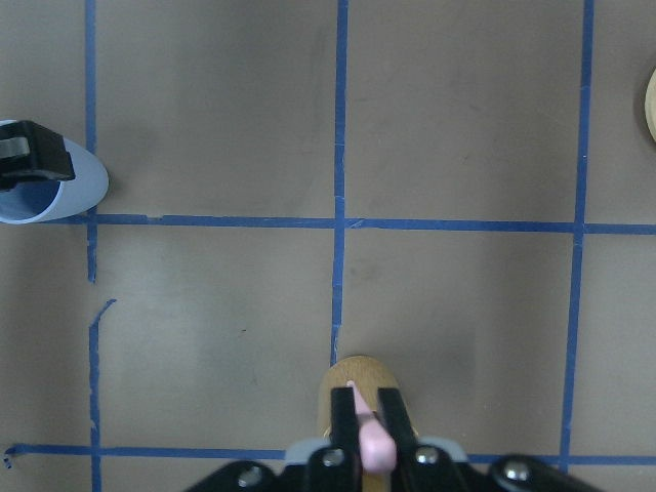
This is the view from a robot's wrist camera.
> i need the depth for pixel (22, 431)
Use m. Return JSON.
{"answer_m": 0.492}
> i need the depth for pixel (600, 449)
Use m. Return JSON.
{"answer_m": 0.488}
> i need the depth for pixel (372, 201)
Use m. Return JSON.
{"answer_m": 0.469}
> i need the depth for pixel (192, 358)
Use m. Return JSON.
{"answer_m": 0.483}
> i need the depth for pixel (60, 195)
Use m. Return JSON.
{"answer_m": 0.372}
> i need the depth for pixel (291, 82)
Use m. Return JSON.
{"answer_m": 0.461}
